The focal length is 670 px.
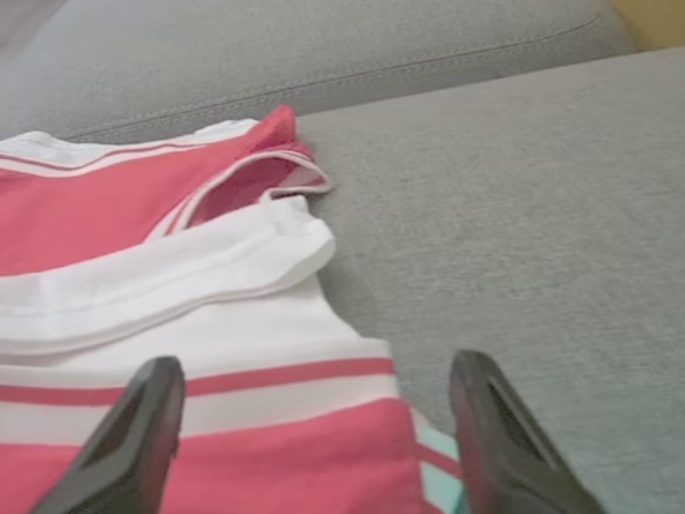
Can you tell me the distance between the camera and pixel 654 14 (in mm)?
531

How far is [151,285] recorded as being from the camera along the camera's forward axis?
7.26 inches

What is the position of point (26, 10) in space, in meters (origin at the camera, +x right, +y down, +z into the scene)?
(-1.279, -0.996, 2.708)

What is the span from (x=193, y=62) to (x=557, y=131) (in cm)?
33.2

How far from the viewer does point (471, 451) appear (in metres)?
0.091

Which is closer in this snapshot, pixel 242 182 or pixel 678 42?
pixel 242 182

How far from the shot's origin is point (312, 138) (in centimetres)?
30.3

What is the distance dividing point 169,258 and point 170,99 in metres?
0.335

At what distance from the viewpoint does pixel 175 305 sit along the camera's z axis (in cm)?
17.5

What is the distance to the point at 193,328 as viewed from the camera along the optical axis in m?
0.169

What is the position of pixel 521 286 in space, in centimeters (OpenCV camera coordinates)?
(4.8, 0.8, 18.4)

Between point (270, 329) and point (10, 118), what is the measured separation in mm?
441

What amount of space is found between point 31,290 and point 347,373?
104 mm

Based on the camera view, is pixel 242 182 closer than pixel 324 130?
Yes

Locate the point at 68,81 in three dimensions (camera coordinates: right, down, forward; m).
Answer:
(-0.217, -0.138, 0.528)

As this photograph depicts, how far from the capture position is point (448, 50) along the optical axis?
49.1 centimetres

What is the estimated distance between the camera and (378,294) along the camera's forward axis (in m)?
0.188

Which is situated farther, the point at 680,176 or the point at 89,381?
the point at 680,176

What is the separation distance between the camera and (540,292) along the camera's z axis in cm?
18.1

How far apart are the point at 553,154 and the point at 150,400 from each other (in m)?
0.195

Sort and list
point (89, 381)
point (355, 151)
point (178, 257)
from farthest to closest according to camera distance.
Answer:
point (355, 151), point (178, 257), point (89, 381)

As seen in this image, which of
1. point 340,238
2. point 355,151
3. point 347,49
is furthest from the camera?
point 347,49

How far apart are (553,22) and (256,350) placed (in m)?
0.439
